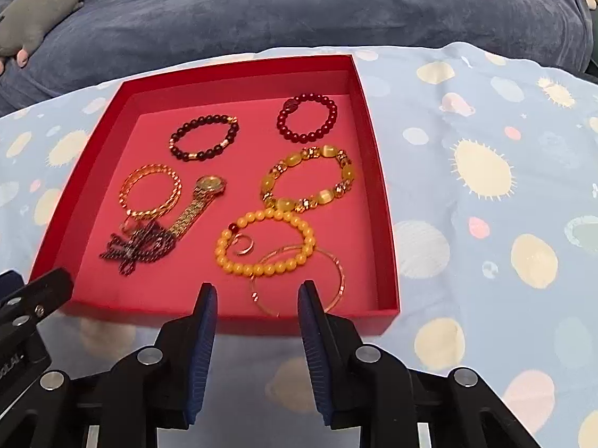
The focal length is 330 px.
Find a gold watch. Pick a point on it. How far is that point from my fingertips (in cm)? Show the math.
Where the fingertips would meet: pixel (259, 303), depth: about 12.9 cm
Gold watch: pixel (208, 187), depth: about 25.8 cm
Forward = object depth - fingertip depth = 25.8 - 12.9 = 12.9 cm
Right of the fingertips: about -3.9 cm
Down from the fingertips: about -5.7 cm
Total distance = sqrt(forward^2 + right^2 + down^2) = sqrt(12.9^2 + (-3.9)^2 + (-5.7)^2) = 14.6 cm
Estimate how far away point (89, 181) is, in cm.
27.2
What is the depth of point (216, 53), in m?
0.752
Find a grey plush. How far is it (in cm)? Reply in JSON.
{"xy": [16, 33], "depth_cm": 74.9}
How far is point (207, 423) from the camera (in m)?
0.169
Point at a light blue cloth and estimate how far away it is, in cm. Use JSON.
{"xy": [534, 194], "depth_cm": 21.0}
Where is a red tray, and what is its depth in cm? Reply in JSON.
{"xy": [129, 138], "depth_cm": 33.1}
